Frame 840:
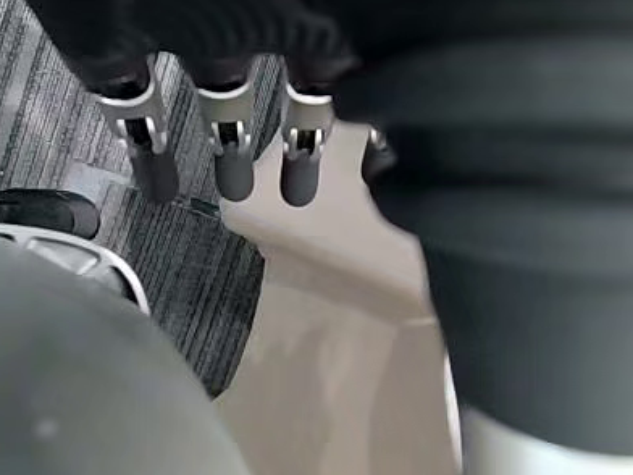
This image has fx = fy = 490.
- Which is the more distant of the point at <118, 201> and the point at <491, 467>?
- the point at <118, 201>
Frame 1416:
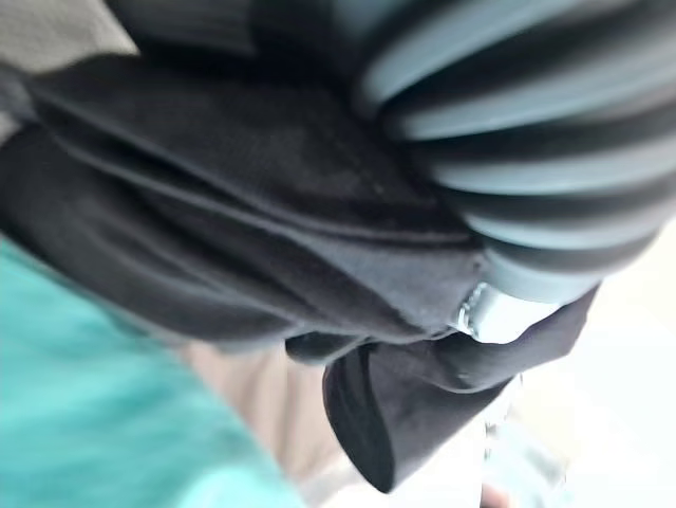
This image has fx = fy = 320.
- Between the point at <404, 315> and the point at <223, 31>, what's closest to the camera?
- the point at <223, 31>
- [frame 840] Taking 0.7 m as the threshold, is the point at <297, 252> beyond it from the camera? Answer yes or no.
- no
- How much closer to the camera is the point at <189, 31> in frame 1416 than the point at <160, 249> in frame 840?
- 0.519 m
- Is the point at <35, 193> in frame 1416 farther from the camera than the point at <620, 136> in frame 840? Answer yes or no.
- yes
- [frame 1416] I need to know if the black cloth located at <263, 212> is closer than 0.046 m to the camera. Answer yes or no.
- no
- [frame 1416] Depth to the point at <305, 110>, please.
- 0.071 m
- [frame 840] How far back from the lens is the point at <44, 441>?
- 0.071 m
